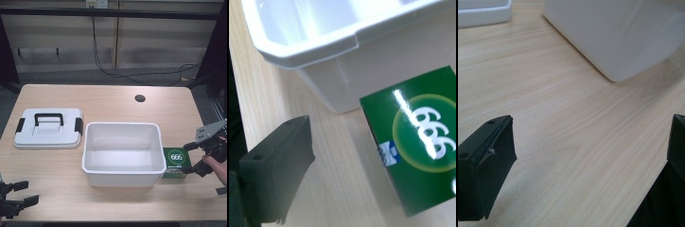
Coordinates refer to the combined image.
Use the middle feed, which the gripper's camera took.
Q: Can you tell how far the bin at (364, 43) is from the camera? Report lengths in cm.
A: That's 12.1 centimetres.
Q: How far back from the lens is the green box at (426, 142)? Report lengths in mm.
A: I'd estimate 130 millimetres.
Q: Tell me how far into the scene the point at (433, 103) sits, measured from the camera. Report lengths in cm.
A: The depth is 13.8 centimetres.
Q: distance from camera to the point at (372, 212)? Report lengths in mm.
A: Its depth is about 192 millimetres.
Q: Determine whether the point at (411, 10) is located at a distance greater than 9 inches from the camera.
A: No.
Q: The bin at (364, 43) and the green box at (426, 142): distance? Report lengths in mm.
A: The distance is about 75 millimetres.
